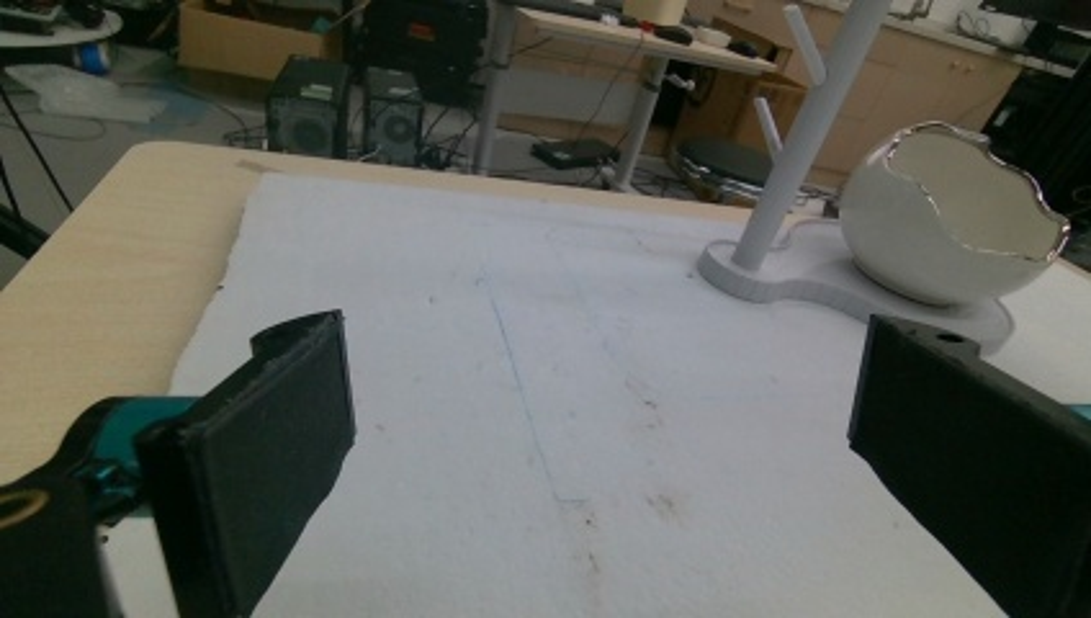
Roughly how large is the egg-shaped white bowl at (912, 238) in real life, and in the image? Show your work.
Real span ≈ 12.6 cm
Opposite edges: (873, 150), (1013, 290)
Span in pixels = √((1013 − 873)² + (290 − 150)²) = 198 px
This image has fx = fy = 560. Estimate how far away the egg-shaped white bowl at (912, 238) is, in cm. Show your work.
Distance = focal length × real span / span in pixels = 560 × 12.6 / 198 = 35.6 cm
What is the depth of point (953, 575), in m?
0.214
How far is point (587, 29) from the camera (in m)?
1.301
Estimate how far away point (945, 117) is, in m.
2.889
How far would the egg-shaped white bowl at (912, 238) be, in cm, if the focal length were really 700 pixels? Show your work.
Distance = focal length × real span / span in pixels = 700 × 12.6 / 198 = 44.5 cm
